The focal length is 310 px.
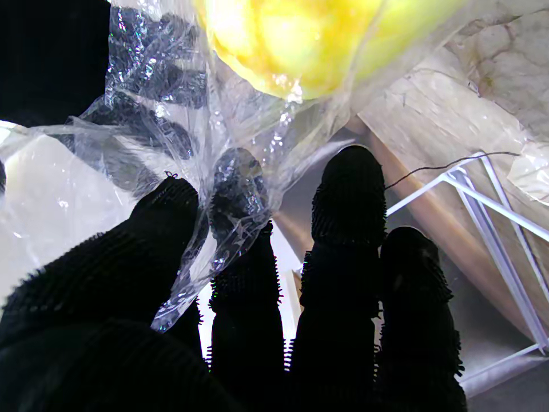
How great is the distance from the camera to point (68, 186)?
77.3cm

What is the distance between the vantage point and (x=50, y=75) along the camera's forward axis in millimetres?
165

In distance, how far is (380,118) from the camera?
0.442 metres

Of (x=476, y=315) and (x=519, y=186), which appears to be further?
(x=476, y=315)

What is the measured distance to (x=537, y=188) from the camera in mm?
183

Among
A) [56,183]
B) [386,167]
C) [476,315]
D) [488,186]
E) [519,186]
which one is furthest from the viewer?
[56,183]

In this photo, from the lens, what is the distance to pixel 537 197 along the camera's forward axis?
0.612 feet

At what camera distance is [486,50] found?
0.162 metres

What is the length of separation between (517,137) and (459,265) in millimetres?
301

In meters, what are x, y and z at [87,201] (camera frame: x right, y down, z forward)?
(-0.449, -0.012, 0.722)

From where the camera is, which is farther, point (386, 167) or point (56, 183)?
point (56, 183)

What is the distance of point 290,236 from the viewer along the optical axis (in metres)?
0.525

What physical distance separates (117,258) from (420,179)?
0.476 m

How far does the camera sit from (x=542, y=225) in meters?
0.219

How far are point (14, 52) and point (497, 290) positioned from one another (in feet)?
1.727

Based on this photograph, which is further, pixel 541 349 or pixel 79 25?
pixel 541 349

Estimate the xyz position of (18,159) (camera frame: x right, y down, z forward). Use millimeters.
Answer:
(-794, -143, 921)

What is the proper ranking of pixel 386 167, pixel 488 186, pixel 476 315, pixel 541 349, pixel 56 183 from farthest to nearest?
1. pixel 56 183
2. pixel 386 167
3. pixel 476 315
4. pixel 541 349
5. pixel 488 186

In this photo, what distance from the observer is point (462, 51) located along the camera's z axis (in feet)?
0.587

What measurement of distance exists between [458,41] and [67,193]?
86.3 centimetres

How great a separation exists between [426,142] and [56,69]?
0.325m

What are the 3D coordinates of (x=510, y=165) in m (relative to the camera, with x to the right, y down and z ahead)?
(0.153, -0.026, 0.211)

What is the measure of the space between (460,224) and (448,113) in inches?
10.14
